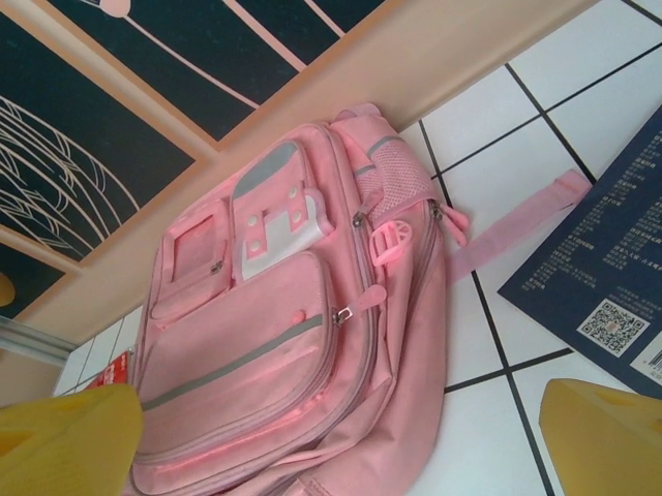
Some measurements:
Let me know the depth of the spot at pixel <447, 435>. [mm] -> Depth: 261 mm.
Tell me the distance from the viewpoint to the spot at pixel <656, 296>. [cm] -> Around 22.0 cm.
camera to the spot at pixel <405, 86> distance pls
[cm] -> It's about 46.2 cm away.
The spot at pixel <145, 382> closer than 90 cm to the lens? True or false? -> True.
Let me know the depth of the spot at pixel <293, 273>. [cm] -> Close to 35.4 cm.
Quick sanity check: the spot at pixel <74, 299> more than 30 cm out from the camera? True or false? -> True.
